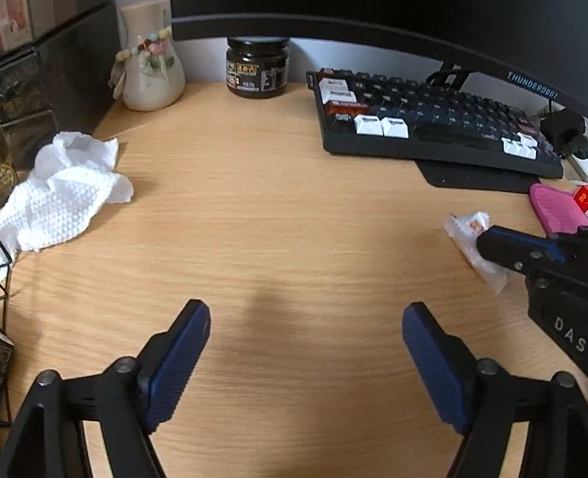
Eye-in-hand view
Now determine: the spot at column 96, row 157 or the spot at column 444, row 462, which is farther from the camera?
the spot at column 96, row 157
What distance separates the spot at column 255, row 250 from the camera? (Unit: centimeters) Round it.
18 cm
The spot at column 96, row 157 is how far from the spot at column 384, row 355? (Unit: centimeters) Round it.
25 cm
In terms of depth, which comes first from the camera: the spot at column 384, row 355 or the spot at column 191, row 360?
the spot at column 191, row 360
